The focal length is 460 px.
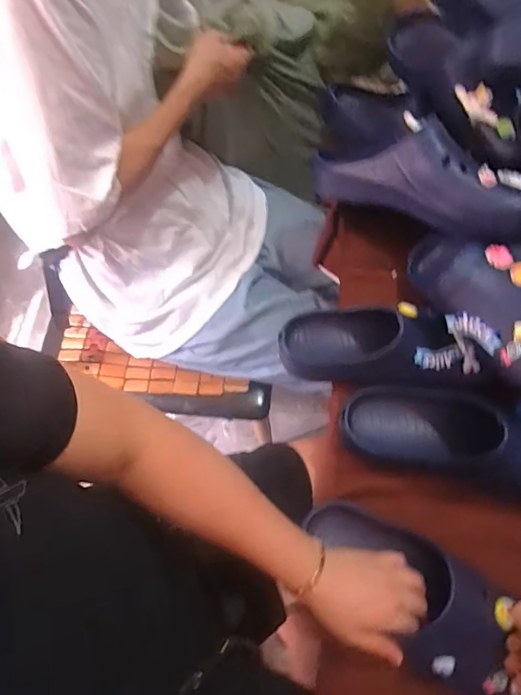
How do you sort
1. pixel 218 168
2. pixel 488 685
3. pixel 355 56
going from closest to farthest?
pixel 488 685 → pixel 218 168 → pixel 355 56

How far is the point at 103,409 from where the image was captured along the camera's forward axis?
34.8 centimetres

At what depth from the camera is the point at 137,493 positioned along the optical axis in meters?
0.38

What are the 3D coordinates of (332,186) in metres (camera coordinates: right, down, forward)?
(0.104, -0.227, 0.667)

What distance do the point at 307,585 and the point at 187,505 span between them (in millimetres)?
139

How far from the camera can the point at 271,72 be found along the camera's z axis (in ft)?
2.78

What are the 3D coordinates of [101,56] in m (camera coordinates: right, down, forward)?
(-0.158, -0.290, 0.506)

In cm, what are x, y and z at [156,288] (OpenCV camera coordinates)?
(-15.7, -8.7, 72.7)

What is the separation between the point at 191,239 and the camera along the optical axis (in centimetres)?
74.4

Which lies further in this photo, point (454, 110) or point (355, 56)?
point (355, 56)

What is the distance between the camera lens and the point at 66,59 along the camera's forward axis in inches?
18.79

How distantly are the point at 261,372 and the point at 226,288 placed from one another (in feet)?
0.49

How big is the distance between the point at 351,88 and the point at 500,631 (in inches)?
30.66

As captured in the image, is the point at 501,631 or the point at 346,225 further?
the point at 346,225

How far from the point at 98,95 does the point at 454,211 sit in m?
0.42

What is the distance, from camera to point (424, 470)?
20.87 inches

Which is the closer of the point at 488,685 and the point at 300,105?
the point at 488,685

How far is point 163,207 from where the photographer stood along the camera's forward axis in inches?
27.36

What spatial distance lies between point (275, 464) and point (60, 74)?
0.49 meters

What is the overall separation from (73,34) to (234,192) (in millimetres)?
386

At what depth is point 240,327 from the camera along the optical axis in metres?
0.74

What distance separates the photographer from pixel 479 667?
39.7cm

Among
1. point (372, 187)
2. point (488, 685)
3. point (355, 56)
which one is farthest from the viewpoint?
point (355, 56)
